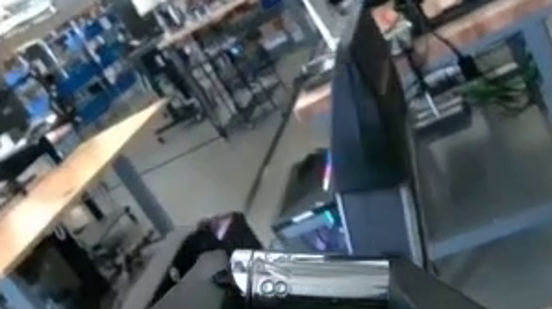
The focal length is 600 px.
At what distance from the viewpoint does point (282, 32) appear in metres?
5.14

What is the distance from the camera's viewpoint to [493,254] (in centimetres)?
202.9

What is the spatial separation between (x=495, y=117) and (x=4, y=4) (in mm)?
3850

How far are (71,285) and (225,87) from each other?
2.46 meters

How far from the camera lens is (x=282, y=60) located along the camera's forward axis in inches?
204.62

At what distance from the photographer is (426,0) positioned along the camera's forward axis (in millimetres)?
1918

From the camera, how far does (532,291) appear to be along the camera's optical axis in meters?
1.80

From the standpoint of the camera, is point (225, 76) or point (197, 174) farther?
point (225, 76)

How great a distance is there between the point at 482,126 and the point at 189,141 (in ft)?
11.38

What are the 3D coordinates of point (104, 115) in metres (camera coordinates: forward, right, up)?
(4.957, -1.423, 0.320)

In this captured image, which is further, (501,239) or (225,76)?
(225,76)

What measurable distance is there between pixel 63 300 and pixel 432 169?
2.08m

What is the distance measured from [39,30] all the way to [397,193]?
512.8 centimetres

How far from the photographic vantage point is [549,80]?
5.488 feet

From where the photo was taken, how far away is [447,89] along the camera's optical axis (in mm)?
2866

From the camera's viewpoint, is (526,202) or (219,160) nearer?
(526,202)

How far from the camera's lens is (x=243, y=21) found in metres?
5.01

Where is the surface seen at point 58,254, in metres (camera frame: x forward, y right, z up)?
(3.301, -1.219, -0.560)

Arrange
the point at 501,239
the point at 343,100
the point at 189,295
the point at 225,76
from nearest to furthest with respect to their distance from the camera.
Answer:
the point at 189,295 < the point at 343,100 < the point at 501,239 < the point at 225,76

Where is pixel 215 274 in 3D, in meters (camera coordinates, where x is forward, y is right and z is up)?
(0.094, -0.010, -0.019)

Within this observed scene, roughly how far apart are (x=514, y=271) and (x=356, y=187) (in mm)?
1956

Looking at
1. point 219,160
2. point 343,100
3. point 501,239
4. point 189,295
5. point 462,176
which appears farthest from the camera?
point 219,160

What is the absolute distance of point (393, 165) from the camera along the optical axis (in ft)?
0.45
